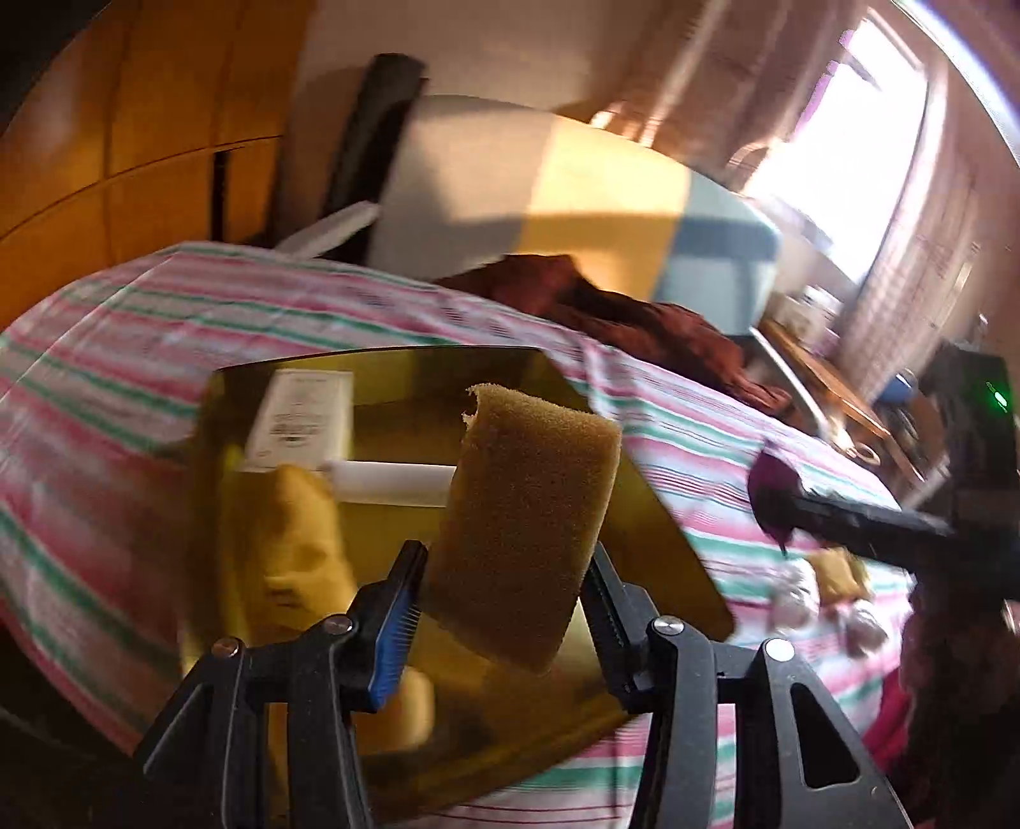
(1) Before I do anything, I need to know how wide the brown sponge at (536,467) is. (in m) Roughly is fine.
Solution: 0.04m.
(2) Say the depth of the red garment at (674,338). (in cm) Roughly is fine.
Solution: 60cm.
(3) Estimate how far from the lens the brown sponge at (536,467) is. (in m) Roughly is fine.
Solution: 0.10m.
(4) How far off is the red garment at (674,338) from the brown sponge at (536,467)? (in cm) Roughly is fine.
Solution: 61cm.
